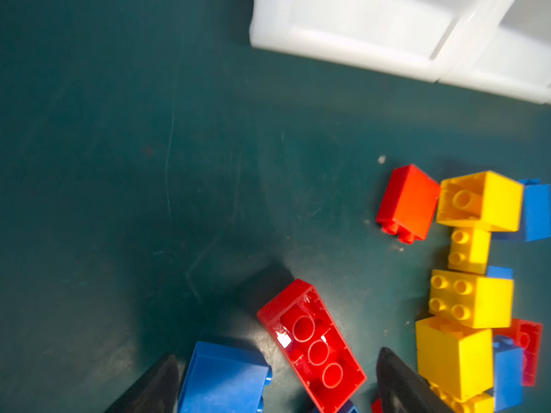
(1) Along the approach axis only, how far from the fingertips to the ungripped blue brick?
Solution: 0.008m
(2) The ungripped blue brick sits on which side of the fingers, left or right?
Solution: left
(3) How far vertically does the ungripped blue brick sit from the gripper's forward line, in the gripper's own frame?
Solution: down 0.026m
